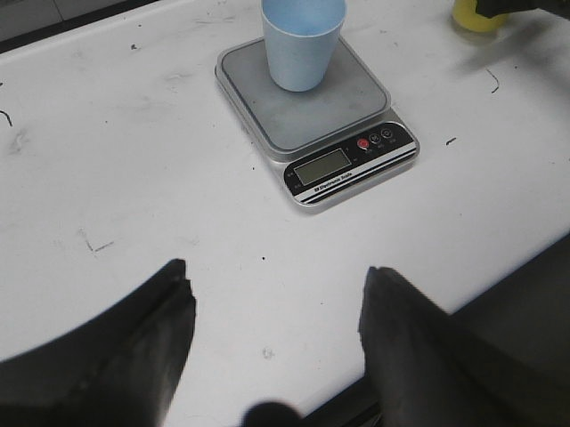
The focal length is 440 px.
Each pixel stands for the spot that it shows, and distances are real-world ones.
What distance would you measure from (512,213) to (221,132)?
0.994ft

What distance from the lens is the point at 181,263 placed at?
0.371 feet

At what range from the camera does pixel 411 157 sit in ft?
1.44

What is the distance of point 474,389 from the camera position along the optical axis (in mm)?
70

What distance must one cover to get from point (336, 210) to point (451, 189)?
12.0cm

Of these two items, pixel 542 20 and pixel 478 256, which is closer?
pixel 478 256

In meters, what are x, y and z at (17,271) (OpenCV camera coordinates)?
(-0.231, 0.067, 0.380)

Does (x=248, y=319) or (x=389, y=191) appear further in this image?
(x=389, y=191)

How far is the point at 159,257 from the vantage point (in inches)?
15.43

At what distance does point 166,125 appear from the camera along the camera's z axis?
46.2 centimetres

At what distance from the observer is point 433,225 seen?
1.377ft

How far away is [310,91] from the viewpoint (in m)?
0.44

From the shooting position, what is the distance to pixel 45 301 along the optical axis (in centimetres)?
36.9

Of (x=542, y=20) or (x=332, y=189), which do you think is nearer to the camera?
(x=332, y=189)

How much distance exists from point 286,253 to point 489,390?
334mm

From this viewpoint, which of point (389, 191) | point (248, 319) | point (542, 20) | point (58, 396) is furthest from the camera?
point (542, 20)

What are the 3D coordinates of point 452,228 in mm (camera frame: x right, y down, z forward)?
(160, 33, 420)

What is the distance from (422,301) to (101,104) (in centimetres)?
45.5

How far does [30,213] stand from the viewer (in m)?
0.41

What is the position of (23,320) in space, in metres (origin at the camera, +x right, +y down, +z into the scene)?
(-0.214, 0.104, 0.360)

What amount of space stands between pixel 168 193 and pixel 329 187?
0.511 ft

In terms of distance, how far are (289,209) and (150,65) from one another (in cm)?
24.0

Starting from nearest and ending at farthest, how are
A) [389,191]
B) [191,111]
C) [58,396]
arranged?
[58,396] → [389,191] → [191,111]
